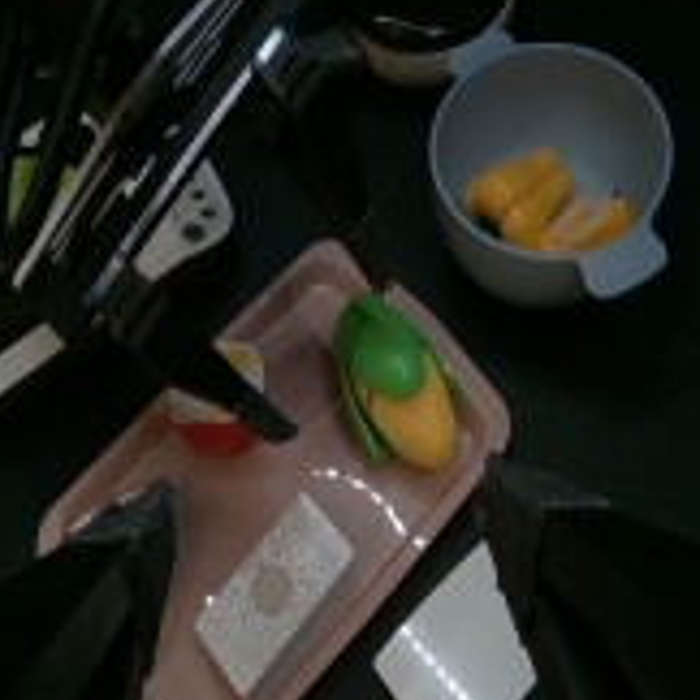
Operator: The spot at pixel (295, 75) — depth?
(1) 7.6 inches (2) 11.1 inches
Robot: (2)
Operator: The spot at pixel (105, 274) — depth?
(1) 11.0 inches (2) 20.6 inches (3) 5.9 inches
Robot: (1)
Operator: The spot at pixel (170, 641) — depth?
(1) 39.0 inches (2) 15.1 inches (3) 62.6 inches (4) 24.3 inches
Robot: (2)
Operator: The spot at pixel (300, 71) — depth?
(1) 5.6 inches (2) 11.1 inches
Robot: (2)
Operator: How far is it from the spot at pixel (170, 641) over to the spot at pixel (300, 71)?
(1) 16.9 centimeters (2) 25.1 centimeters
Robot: (2)
